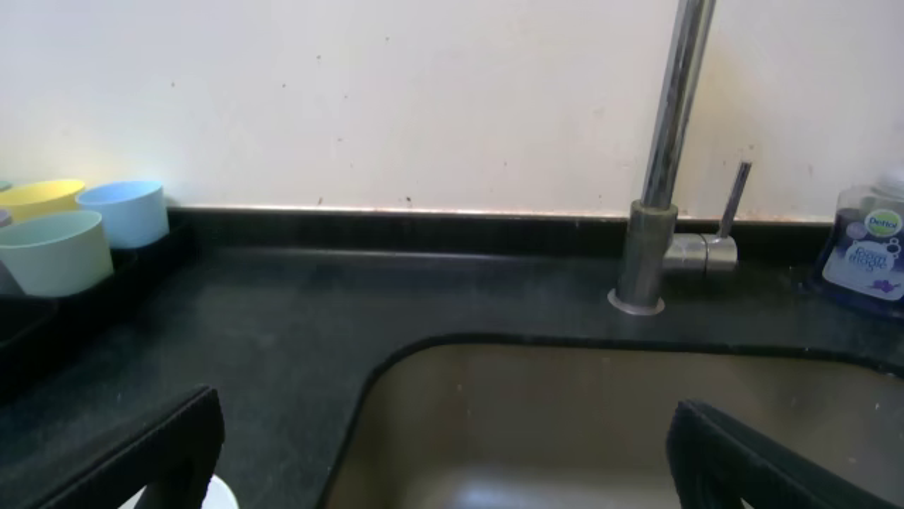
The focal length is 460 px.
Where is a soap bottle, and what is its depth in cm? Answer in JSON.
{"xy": [863, 255], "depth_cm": 40.2}
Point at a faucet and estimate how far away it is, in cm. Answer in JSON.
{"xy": [664, 184], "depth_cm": 36.3}
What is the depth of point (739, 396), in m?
0.378
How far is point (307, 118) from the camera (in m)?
0.463
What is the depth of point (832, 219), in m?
0.470
